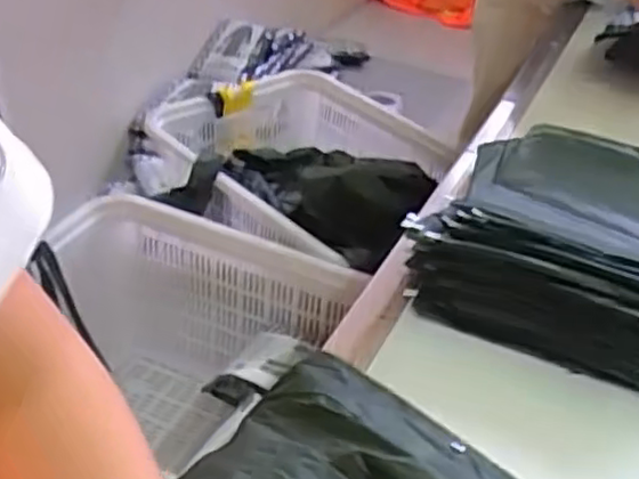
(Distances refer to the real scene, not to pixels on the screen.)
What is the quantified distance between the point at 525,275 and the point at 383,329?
0.150m

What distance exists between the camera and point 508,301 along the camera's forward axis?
29.09 inches

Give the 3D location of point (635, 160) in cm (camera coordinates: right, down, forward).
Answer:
(41.2, -10.2, 96.6)

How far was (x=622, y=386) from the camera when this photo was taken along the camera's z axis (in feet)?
2.299

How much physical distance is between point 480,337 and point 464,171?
364 mm

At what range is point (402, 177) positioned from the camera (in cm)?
156.1

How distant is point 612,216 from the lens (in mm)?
889

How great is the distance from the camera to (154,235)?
1624 millimetres

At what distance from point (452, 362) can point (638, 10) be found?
0.865 metres

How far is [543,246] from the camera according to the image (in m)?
0.735

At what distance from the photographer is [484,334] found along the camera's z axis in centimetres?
74.6

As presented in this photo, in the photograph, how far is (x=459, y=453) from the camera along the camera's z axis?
619 mm

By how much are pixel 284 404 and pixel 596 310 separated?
0.306 m

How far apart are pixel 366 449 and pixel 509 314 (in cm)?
23.7

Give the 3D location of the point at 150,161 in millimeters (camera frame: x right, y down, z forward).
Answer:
(-469, -218, 2239)

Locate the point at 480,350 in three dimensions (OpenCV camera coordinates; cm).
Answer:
(16.2, 11.1, 74.1)

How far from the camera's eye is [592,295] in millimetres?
709
